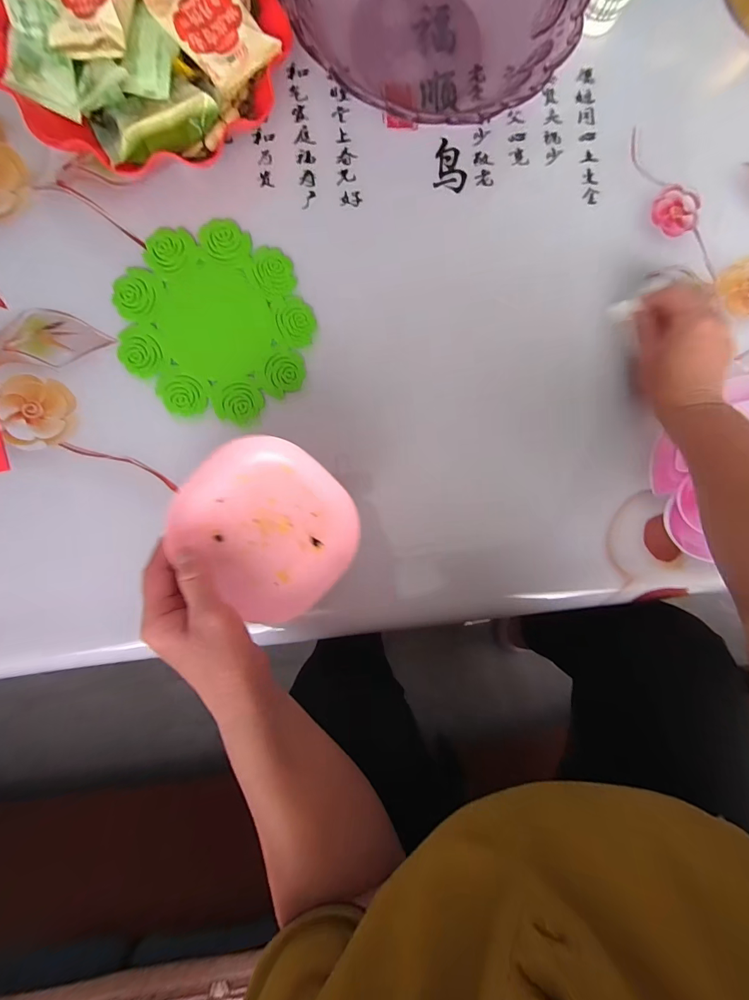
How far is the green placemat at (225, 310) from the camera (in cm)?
34.4
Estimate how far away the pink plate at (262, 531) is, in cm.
29.4
